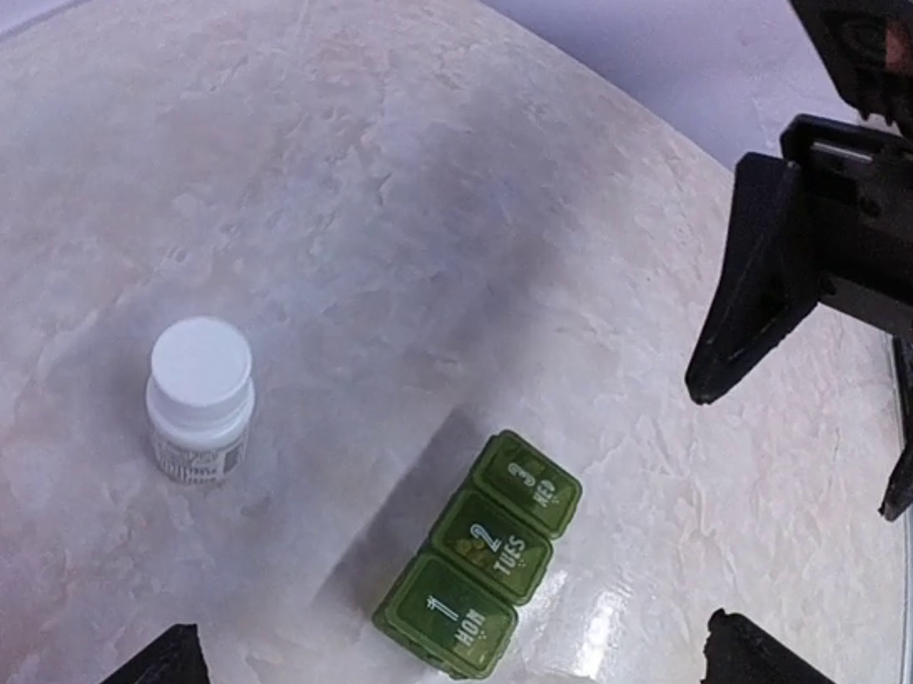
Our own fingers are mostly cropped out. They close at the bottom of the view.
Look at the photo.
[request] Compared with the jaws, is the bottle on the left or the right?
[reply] left
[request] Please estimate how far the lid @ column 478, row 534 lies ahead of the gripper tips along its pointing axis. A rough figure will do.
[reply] 0.09 m
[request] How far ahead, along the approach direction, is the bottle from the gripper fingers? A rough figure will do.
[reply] 0.07 m
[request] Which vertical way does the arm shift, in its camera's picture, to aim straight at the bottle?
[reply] up
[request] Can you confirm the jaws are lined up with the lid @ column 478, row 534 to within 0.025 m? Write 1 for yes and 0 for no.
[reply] 0
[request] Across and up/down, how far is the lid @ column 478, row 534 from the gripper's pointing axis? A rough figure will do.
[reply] 0.01 m right, then 0.05 m down
